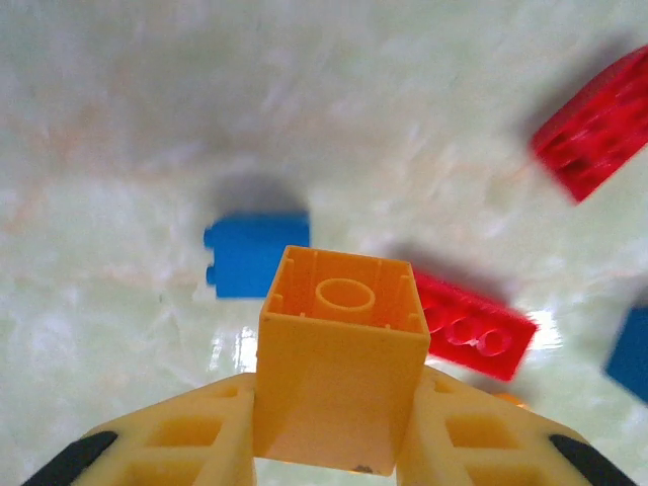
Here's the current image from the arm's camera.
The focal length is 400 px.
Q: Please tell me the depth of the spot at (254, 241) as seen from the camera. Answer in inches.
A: Depth: 6.4 in.
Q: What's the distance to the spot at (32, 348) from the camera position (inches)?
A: Maybe 7.9 in.
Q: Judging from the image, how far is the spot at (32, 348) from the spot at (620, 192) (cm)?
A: Around 30.0 cm.
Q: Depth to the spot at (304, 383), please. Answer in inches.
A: Somewhere near 2.9 in.
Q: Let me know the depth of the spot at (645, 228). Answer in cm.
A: I'd say 19.4 cm.
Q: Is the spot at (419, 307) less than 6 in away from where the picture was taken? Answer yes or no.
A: yes
